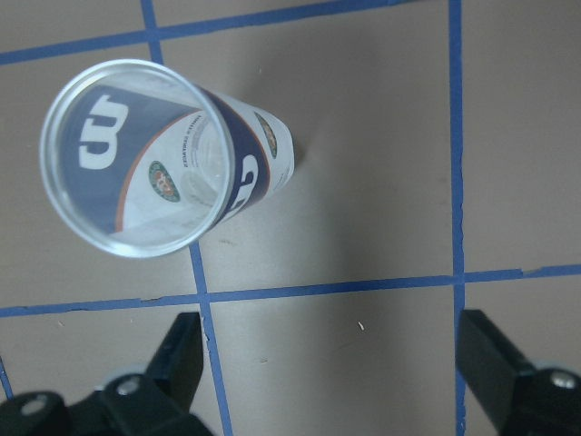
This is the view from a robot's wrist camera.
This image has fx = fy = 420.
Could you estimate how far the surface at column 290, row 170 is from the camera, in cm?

About 37.9 cm

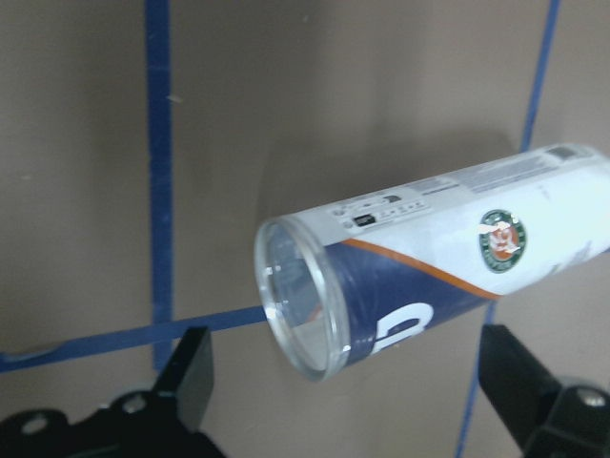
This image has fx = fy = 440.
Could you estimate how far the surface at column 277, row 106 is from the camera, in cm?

About 19.5 cm

